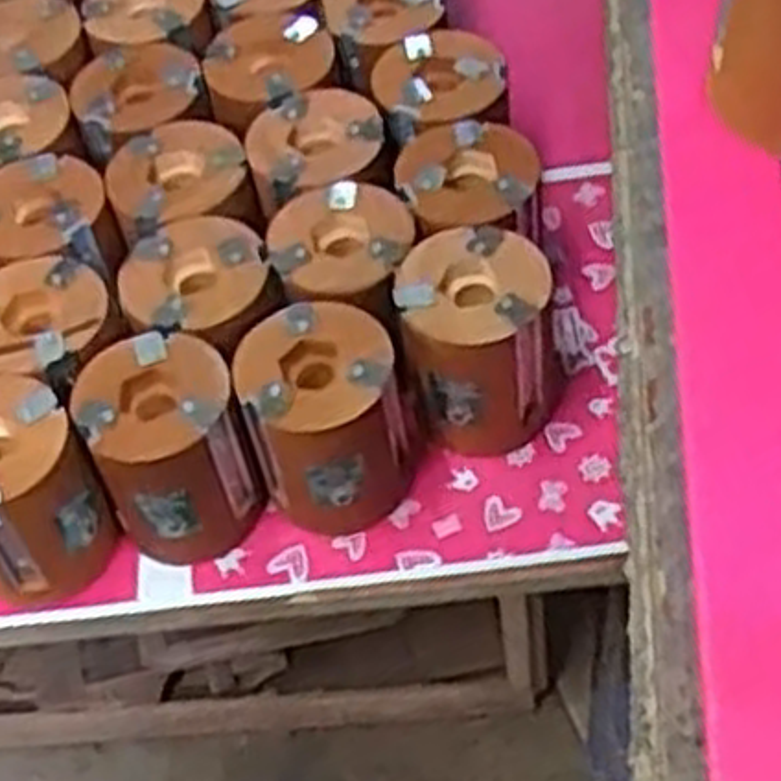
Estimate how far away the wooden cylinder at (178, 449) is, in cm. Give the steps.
Edges: (125, 337), (223, 555)
Actual size ≈ 12.3 cm
Apparent size = sqrt((223 - 125)^2 + (555 - 337)^2) = 239 px
Focal length ≈ 1360 px
Depth = focal length * actual size / apparent size = 1360 * 12.3 / 239 = 70.0 cm
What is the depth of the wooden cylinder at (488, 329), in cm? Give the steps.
Edges: (477, 227), (477, 457)
Actual size ≈ 12.2 cm
Apparent size = 457 - 227 = 230 px
Depth = focal length * actual size / apparent size = 1360 * 12.2 / 230 = 72.1 cm
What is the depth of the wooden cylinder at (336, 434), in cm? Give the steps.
Edges: (292, 303), (368, 530)
Actual size ≈ 12.3 cm
Apparent size = sqrt((368 - 292)^2 + (530 - 303)^2) = 239 px
Depth = focal length * actual size / apparent size = 1360 * 12.3 / 239 = 70.0 cm
